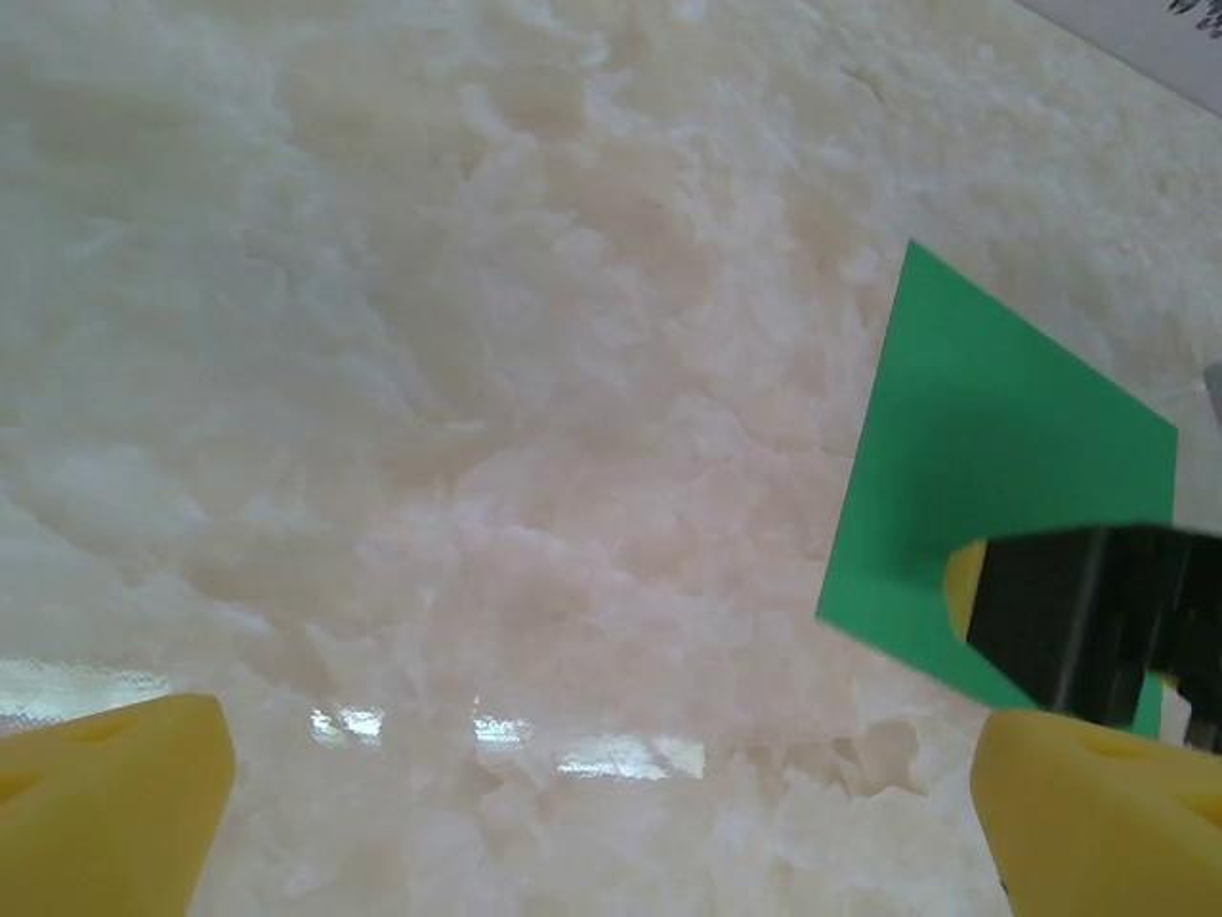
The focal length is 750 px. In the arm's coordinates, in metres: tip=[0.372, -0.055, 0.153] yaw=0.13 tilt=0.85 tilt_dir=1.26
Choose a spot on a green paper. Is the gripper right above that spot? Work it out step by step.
Green paper: pixel (995, 438)
Spot straight below the gripper: (390, 710)
Offset right in the picture ≈ 0.257 m
Offset up in the picture ≈ 0.117 m
Picture right, in the arm's axes = (cos(yaw), sin(yaw)) = (cos(0.13), sin(0.13)) = (0.992, 0.130)
Picture up, in the arm's axes = (-sin(yaw), cos(yaw)) = (-0.130, 0.992)
Move = offset right × picture right + offset up × picture up = 0.257 × (0.992, 0.130) + 0.117 × (-0.130, 0.992) = (0.240, 0.149) m
Goal = tip + move = (0.372, -0.055) + (0.240, 0.149) = (0.612, 0.094) m
Length of the move = √(0.240² + 0.149²) = 0.282 m
Lined up (within 0.02 m)? 0.282 ≥ 0.02, so no
